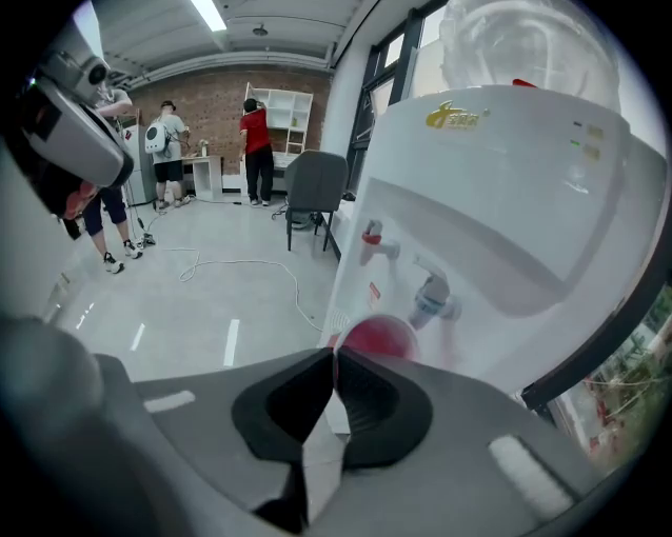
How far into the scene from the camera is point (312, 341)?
754mm

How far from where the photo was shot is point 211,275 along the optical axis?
943 millimetres

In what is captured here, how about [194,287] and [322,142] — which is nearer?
[194,287]

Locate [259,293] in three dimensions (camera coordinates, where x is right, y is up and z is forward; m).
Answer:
(-0.475, -0.154, 0.931)

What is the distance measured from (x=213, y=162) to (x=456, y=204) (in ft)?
10.890

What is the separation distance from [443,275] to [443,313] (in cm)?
3.8

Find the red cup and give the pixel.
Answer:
[381,339]

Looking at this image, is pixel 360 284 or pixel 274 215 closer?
pixel 360 284

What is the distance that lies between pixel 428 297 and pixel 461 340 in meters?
0.065

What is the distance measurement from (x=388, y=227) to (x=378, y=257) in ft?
0.163

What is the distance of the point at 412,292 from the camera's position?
0.182 m

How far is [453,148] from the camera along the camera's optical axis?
0.086m

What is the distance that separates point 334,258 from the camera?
141.1 cm

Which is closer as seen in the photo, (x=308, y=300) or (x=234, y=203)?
(x=308, y=300)

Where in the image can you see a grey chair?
[316, 190]

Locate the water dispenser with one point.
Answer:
(505, 190)

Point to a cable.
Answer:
[242, 261]

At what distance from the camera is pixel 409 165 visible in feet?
0.427

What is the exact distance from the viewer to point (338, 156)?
86.3cm

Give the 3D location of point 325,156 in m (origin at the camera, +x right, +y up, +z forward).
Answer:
(-0.060, 0.676, 0.844)

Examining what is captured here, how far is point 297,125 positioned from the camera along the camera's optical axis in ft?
6.962
